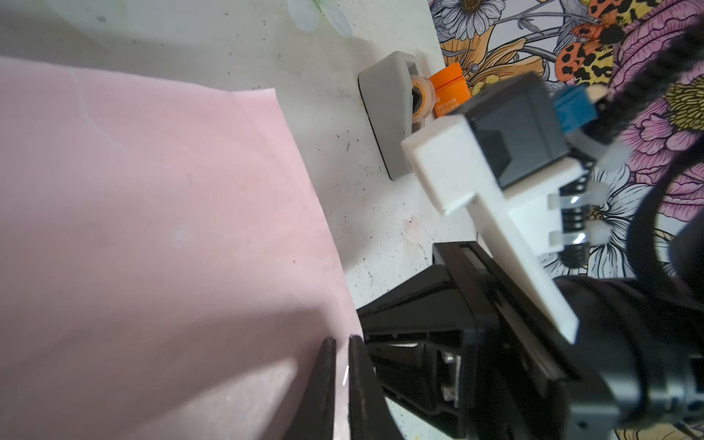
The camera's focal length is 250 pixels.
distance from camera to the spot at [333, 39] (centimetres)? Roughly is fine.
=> 26
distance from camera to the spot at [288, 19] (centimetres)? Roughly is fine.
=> 22
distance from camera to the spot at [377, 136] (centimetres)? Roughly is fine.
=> 28
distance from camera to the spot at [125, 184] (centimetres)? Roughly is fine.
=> 6
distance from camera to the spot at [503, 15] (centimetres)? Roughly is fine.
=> 46
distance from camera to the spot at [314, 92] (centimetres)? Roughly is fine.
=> 22
